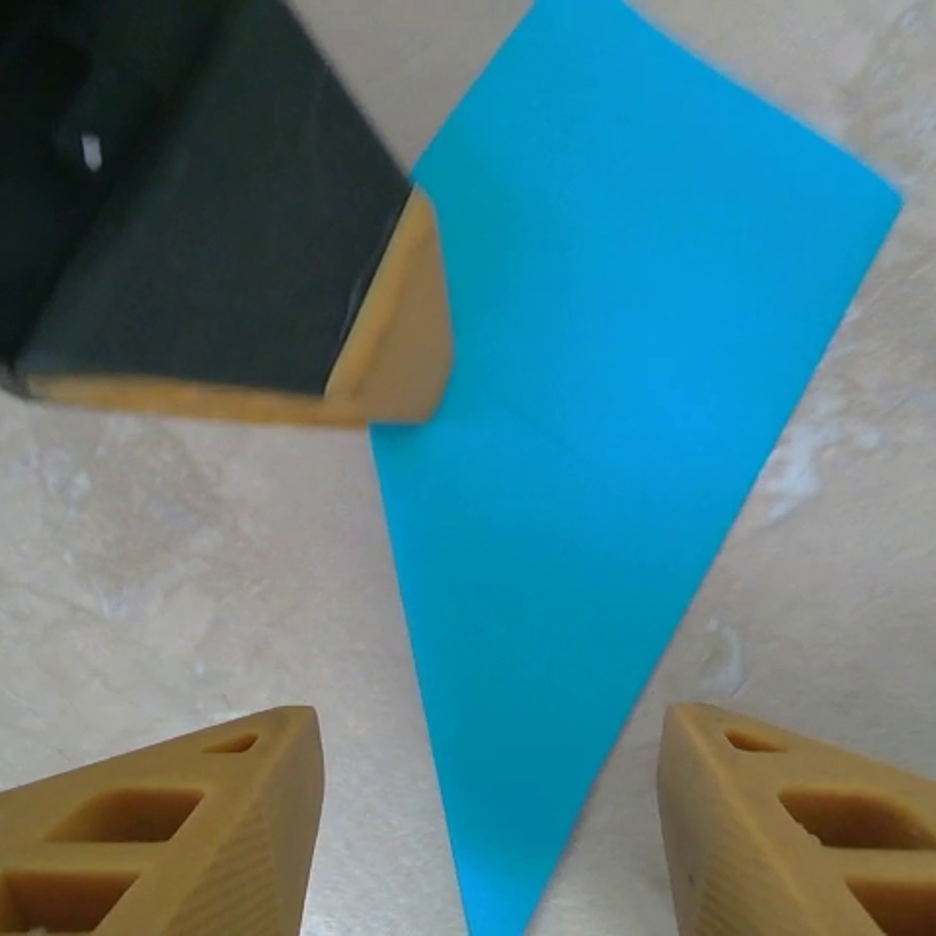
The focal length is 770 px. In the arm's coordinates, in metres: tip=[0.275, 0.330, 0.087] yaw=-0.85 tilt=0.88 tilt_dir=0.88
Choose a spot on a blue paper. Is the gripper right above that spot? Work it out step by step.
Blue paper: pixel (662, 244)
Where the gripper would land: (558, 759)
Offset right in the picture ≈ 0.030 m
Offset up in the picture ≈ 0.121 m
Picture right, in the arm's axes = (cos(yaw), sin(yaw)) = (cos(-0.85), sin(-0.85)) = (0.660, -0.751)
Picture up, in the arm's axes = (-sin(yaw), cos(yaw)) = (0.751, 0.660)
Move = offset right · picture right + offset up · picture up = 0.030 · (0.660, -0.751) + 0.121 · (0.751, 0.660) = (0.111, 0.057) m
Goal = tip + move = (0.275, 0.330) + (0.111, 0.057) = (0.386, 0.387) m
Length of the move = √(0.111² + 0.057²) = 0.125 m
Lined up (within 0.02 m)? 0.125 ≥ 0.02, so no
